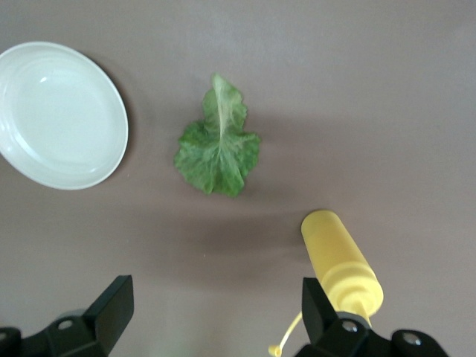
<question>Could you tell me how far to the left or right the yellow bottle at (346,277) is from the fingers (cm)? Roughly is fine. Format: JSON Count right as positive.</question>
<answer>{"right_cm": 12}</answer>
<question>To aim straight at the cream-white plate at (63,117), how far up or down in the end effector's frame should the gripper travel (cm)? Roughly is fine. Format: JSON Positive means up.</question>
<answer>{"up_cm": 12}</answer>
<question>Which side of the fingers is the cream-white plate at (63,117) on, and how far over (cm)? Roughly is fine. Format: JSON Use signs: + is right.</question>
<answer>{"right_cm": -24}</answer>
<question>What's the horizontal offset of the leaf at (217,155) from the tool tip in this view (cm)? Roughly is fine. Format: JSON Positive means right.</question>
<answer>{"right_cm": -2}</answer>
